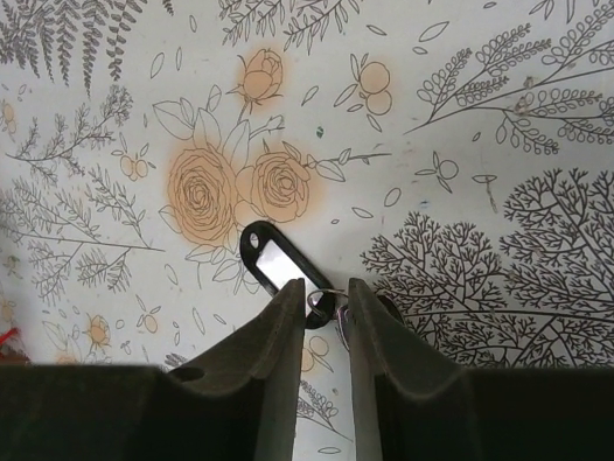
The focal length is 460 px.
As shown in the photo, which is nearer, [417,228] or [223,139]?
[417,228]

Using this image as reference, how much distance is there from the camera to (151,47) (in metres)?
0.193

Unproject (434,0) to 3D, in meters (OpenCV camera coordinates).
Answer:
(0.036, -0.065, 0.127)

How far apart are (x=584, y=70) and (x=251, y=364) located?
10.6 centimetres

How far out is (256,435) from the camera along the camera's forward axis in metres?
0.051

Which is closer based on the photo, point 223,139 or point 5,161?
point 223,139

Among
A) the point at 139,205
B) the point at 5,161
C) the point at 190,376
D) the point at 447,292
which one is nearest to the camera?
the point at 190,376

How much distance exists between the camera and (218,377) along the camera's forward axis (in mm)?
72

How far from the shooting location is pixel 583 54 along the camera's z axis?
0.360 feet

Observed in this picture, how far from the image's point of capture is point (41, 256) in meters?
0.274

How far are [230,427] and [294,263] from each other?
0.120 metres

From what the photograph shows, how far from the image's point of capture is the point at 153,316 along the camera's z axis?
225 mm

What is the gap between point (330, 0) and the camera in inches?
5.69

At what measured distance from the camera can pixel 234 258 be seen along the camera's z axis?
188 mm

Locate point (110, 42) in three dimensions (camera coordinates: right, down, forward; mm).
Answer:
(-87, -83, 206)

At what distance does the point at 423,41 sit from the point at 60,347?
10.56 inches

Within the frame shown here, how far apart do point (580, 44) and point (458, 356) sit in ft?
0.310

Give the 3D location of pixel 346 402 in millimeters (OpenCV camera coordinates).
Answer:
(15, 64, 170)

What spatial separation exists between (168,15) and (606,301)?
183 mm

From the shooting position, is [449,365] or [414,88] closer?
[449,365]

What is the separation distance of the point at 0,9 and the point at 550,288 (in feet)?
0.966

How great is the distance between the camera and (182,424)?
3.7 cm

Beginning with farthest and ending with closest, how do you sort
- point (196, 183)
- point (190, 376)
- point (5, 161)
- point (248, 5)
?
point (5, 161) > point (196, 183) > point (248, 5) > point (190, 376)
